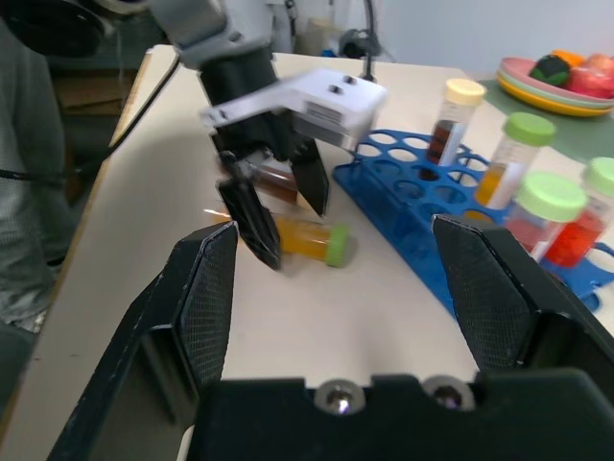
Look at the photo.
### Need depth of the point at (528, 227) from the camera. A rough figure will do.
Approximately 212 mm.

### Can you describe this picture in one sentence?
A robot gripper reaches toward capped tubes lying on a pale table, next to a blue rack holding more tubes with coloured contents, as seen from between another gripper's black jaws.

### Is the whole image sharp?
No, parts of it are blurry.

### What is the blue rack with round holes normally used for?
It is used to hold tubes upright.

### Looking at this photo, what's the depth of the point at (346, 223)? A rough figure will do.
346 mm or so.

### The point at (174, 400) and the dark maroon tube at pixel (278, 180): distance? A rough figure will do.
Looks like 285 mm.

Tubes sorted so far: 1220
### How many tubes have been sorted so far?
So far, 1220 tubes have been sorted.

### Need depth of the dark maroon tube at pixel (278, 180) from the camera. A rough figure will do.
Maybe 343 mm.

